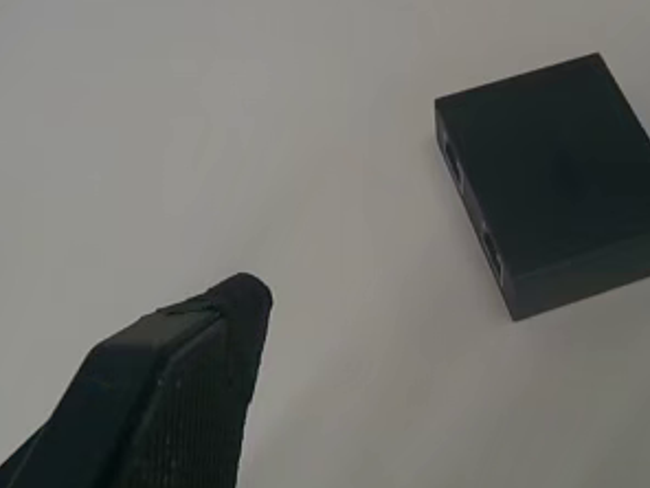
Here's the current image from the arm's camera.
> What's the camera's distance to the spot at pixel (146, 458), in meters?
~0.071 meters
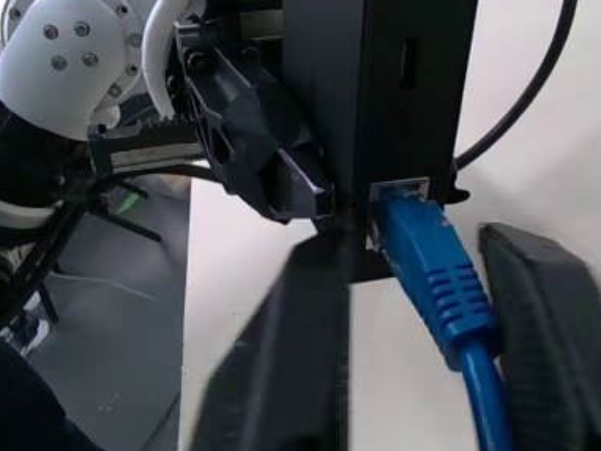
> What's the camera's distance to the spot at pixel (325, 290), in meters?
~0.078 meters
